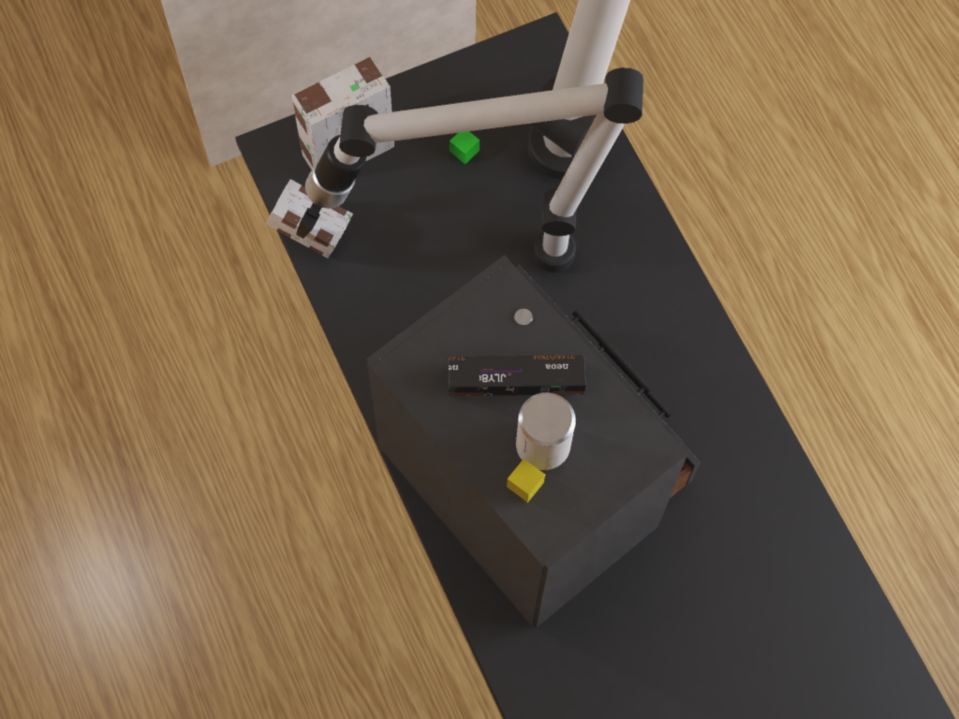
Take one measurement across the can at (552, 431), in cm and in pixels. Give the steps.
Physical size ≈ 7.2 cm
Endpoints: (518, 427), (573, 435)
Apparent size = √((573 - 518)² + (435 - 427)²) = 56 px
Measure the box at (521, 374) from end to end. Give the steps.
Physical size ≈ 18.6 cm
Endpoints: (448, 376), (584, 374)
Apparent size = √((584 - 448)² + (376 - 374)²) = 136 px
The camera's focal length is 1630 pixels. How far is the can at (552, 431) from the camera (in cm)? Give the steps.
Distance = focal length · physical size / apparent size = 1630 · 7.2 / 56 = 209.6 cm
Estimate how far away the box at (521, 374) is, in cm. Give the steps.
Distance = focal length · physical size / apparent size = 1630 · 18.6 / 136 = 222.9 cm
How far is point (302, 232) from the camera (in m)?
2.591
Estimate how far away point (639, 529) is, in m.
2.445
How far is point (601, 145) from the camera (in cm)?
234.1
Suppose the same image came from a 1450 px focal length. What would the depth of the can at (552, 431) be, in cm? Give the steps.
Distance = focal length · physical size / apparent size = 1450 · 7.2 / 56 = 186.4 cm
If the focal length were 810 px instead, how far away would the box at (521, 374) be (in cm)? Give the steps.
Distance = focal length · physical size / apparent size = 810 · 18.6 / 136 = 110.8 cm
